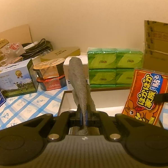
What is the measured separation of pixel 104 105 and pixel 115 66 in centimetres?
19.0

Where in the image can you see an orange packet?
[148,95]

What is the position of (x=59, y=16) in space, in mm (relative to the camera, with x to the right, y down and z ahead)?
(-297, -806, 1030)

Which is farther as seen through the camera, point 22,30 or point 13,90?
point 22,30

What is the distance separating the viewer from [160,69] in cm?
37.8

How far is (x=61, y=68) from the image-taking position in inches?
23.83

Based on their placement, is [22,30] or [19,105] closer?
[19,105]

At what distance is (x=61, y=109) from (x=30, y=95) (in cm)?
36.5

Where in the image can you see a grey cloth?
[78, 79]

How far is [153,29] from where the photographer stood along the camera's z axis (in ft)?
1.009

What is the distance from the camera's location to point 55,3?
95.0 centimetres

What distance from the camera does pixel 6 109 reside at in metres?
0.518

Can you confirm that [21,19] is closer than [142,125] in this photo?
No

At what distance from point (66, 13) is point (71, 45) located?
40.5 centimetres

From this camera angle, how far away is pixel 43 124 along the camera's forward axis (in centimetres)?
7.4

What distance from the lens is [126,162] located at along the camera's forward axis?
38mm

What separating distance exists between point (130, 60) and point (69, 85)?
0.353 metres

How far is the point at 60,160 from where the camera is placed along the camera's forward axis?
0.041 m

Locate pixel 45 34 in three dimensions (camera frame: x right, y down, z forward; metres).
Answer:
(-0.545, -0.688, 1.273)

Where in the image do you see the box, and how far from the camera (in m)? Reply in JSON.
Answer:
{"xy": [65, 95], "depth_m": 0.443}
